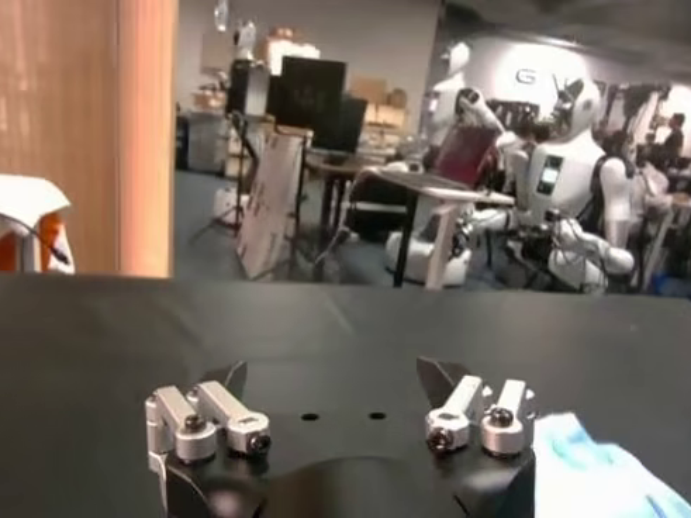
In this image, the depth of the surface at 669,30 is roughly 18.8 ft.
In this image, the depth of the surface at 517,64 is roughly 20.0 ft.
The depth of the surface at 353,232 is 13.5 ft.
